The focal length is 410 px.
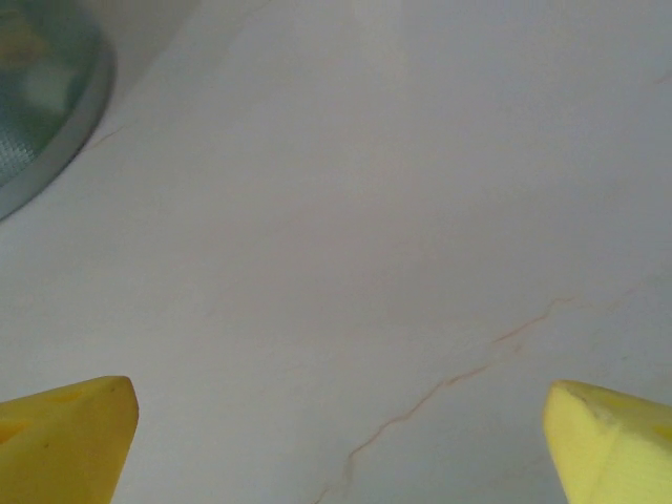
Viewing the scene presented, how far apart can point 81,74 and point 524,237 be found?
0.271 m

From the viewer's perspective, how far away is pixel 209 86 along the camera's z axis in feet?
0.858

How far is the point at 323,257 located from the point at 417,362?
64mm

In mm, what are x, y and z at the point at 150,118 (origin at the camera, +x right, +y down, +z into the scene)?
(-117, -86, 262)

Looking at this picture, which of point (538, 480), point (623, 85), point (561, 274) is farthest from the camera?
point (623, 85)

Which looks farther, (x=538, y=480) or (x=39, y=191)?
(x=39, y=191)

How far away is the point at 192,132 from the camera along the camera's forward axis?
24.8cm

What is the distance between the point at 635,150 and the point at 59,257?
30.0cm

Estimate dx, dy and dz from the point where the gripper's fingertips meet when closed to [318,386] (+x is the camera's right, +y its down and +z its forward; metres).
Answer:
(-0.008, 0.023, 0.078)

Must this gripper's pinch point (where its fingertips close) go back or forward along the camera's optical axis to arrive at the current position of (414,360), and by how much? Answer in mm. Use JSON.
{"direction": "forward", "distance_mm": 74}

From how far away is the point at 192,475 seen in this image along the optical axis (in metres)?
0.169

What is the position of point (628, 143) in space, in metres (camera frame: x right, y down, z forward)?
(0.134, -0.049, 0.185)

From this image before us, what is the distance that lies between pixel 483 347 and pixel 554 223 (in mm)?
64

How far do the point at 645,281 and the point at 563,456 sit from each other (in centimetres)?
10.9

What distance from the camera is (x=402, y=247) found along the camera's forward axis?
189 mm

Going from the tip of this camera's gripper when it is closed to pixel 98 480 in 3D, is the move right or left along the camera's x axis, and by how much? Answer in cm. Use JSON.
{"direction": "left", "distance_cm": 4.9}

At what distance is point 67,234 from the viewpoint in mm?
238

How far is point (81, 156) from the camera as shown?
262 mm

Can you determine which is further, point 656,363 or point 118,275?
point 118,275

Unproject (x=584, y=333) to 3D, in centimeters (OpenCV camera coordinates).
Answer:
(9.7, 3.1, 15.8)

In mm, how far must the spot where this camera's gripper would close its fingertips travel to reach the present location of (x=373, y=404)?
77

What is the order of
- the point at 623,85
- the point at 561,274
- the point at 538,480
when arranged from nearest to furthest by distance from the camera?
the point at 538,480 < the point at 561,274 < the point at 623,85

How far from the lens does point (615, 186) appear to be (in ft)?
0.586

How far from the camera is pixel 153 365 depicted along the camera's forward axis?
0.631ft

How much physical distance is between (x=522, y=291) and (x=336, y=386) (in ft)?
0.283

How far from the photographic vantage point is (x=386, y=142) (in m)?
0.214

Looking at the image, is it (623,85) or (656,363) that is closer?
(656,363)
